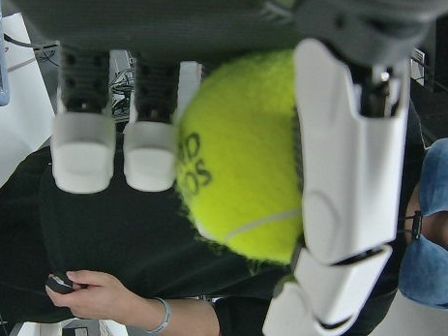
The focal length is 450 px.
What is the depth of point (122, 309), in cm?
82.4
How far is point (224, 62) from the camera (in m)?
0.117
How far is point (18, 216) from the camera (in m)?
0.900
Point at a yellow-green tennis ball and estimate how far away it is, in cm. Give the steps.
Position in the image: (243, 161)
Edge pixels: (231, 62), (244, 256)
Size in pixels = √((244 − 231)² + (256 − 62)²) = 194 px
Actual size ≈ 5.2 cm
Distance from the camera = focal length × actual size / size in pixels = 450 × 5.2 / 194 = 12.1 cm
